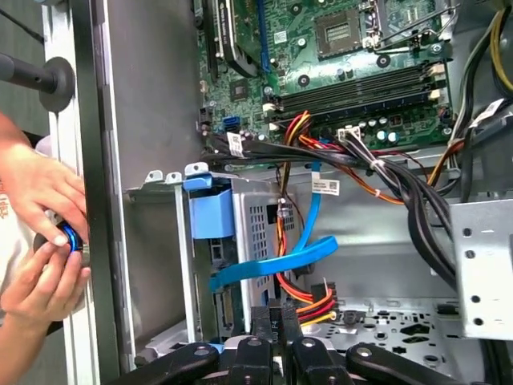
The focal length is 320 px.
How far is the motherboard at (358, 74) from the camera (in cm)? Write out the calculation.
Actual span ≈ 24.6 cm
Edge pixels: (200, 74), (445, 74)
Apparent span = 445 - 200 = 245 px
Depth = focal length * actual span / apparent span = 320 * 24.6 / 245 = 32.1 cm
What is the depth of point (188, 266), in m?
0.209
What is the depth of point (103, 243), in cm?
21.2
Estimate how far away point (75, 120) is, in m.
0.472
